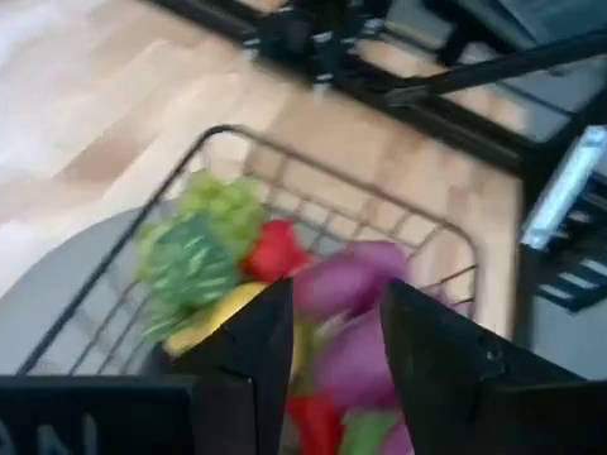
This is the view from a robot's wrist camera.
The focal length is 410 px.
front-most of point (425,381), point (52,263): point (425,381)
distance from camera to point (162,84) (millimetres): 507
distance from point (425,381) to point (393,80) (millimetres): 584
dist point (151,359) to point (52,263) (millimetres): 137
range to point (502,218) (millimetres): 536
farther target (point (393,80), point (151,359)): point (393,80)
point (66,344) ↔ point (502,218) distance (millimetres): 509
